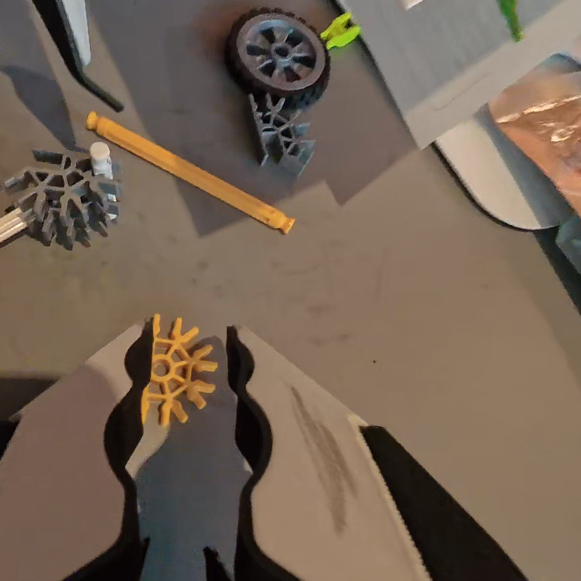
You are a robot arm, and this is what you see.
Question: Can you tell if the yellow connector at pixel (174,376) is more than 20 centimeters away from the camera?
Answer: No

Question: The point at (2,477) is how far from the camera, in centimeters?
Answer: Close to 6.9 centimeters.

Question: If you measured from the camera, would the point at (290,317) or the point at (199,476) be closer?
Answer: Going with the point at (199,476).

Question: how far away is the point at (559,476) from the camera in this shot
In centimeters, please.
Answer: Maybe 19.5 centimeters.

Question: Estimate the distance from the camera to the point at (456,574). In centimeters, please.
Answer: The depth is 6.7 centimeters.

